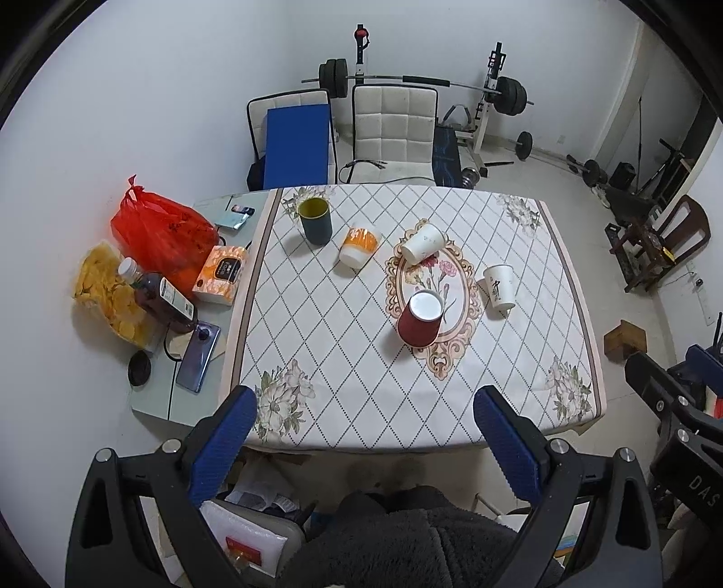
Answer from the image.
<question>Estimate the distance between the camera and the white paper cup seen at (x=423, y=243). Roughly is fine.</question>
<answer>Roughly 58 cm.</answer>
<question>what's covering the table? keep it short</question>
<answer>a white diamond-patterned tablecloth with flowers</answer>
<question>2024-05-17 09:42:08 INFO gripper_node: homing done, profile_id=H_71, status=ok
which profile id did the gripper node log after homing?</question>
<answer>The gripper node logged profile id H_71.</answer>
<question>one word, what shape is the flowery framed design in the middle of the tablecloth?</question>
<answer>oval</answer>
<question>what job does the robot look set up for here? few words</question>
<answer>picking up or arranging cups</answer>
